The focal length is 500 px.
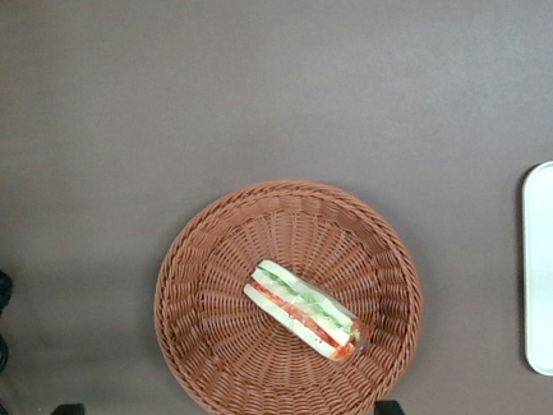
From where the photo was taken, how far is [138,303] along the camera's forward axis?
592mm

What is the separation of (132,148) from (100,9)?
0.150 metres

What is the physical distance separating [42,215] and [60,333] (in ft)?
0.478

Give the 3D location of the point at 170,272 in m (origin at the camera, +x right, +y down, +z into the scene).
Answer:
(-0.114, 0.071, 0.533)

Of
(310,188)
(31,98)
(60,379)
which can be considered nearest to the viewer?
(310,188)

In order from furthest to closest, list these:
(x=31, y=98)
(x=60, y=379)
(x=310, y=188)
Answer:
1. (x=60, y=379)
2. (x=31, y=98)
3. (x=310, y=188)

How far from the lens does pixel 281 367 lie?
23.00 inches

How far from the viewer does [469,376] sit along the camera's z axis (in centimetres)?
59.9

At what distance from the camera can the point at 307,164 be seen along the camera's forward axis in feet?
1.875

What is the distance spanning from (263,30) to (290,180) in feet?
0.561

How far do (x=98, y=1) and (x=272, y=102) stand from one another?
0.214 meters

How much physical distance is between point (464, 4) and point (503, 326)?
37.7 centimetres

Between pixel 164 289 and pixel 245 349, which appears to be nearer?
pixel 164 289

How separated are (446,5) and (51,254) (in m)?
0.529

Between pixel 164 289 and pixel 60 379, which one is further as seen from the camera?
pixel 60 379

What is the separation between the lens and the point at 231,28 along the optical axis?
1.824 feet

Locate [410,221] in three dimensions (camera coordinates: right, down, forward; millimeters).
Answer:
(158, 17, 578)

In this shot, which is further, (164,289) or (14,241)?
(14,241)

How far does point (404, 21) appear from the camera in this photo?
553mm

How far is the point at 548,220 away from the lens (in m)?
0.572

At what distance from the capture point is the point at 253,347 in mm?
584

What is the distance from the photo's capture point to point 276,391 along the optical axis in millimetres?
585

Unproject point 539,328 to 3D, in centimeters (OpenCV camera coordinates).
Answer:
(32.4, 14.9, 58.7)
